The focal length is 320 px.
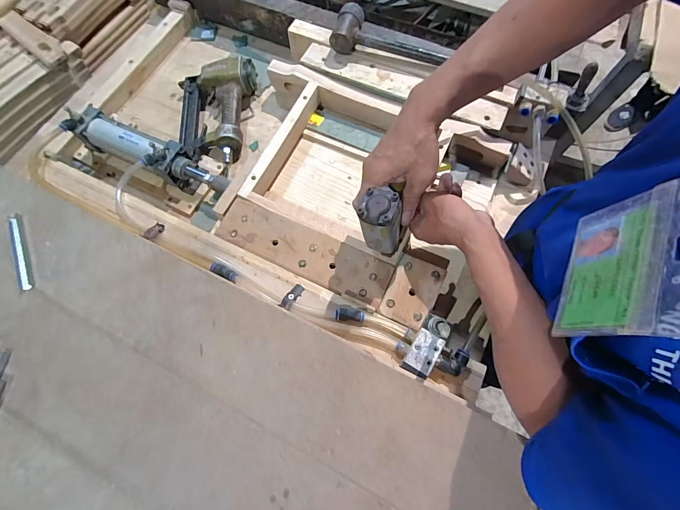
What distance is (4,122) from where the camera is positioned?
1.013 m

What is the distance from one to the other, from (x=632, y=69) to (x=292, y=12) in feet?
2.787

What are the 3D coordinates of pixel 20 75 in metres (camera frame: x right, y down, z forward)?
(-1.039, -0.584, 1.055)

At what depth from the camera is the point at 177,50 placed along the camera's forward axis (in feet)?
2.524

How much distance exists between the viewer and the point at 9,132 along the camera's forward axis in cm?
101.8

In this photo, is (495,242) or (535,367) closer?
(535,367)

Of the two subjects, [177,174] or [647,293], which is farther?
[177,174]

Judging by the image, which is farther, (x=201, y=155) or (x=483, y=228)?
(x=201, y=155)

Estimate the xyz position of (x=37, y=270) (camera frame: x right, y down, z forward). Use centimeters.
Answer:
(-39.2, 2.0, 42.0)

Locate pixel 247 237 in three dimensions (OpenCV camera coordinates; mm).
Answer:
(-148, -28, 517)

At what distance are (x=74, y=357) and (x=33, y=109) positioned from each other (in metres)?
1.108

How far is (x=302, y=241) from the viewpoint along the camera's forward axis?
1.682 feet

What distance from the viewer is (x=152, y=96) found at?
73.0cm

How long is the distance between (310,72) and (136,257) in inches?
18.28

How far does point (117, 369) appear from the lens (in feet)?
1.221

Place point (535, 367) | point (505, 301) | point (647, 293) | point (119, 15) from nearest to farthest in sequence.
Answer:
point (647, 293), point (535, 367), point (505, 301), point (119, 15)

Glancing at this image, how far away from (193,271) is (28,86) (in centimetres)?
114.9

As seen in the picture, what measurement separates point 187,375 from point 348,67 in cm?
59.3

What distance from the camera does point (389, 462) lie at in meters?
0.330

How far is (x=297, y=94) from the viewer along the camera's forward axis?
67.6 centimetres

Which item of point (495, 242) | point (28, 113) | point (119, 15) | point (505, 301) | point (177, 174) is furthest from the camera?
point (119, 15)

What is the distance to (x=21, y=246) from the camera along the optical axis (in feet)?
1.413

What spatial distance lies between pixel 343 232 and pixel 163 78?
1.930 feet
